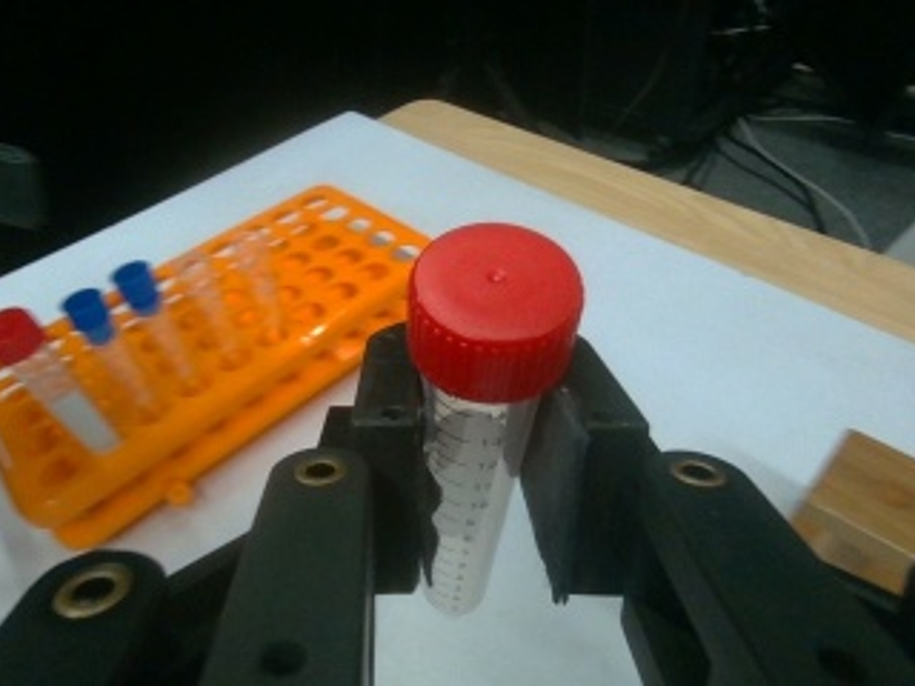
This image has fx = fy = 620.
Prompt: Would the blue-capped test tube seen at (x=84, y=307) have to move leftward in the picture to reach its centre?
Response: no

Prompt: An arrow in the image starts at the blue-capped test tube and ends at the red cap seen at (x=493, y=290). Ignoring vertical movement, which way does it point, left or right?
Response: right

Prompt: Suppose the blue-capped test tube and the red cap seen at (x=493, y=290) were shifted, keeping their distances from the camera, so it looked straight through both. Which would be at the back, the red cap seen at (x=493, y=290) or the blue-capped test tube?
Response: the blue-capped test tube

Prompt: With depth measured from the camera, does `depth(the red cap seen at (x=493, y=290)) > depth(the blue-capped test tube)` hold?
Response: no

